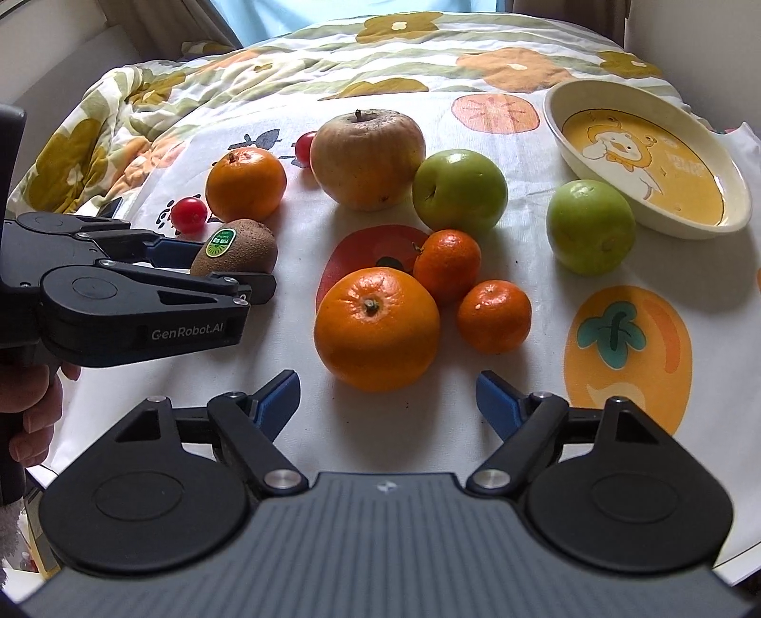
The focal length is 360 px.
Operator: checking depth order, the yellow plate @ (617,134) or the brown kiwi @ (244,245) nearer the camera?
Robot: The brown kiwi.
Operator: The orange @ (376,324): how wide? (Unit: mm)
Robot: 55 millimeters.
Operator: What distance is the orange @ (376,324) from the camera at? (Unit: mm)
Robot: 143 millimeters.
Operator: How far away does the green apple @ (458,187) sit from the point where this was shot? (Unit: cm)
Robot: 18 centimeters.
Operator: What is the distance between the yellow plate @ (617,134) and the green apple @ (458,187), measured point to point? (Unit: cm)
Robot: 20 centimeters.
